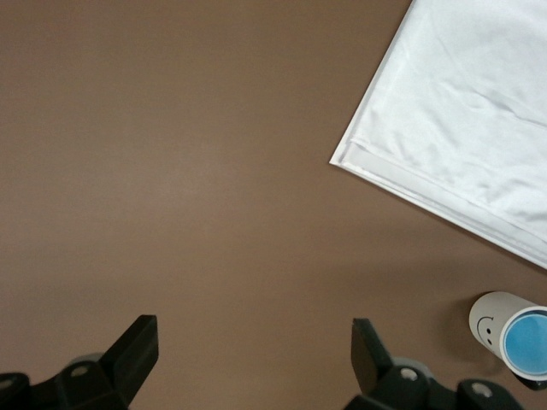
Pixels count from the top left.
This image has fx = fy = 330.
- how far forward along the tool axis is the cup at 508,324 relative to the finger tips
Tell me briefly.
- Roughly 24.9 centimeters ahead of the tips.
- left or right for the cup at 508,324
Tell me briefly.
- Right, no doubt.
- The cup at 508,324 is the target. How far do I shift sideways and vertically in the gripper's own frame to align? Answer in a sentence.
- Shift 30.8 centimeters right and 10.9 centimeters down.
